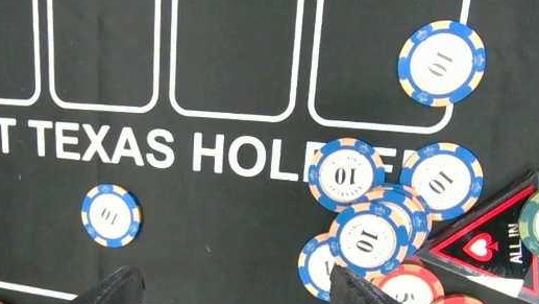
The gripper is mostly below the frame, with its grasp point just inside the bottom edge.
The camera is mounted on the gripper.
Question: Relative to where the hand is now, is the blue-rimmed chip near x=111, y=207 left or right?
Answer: Left

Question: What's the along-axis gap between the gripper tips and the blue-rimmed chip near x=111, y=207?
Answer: 11.5 cm

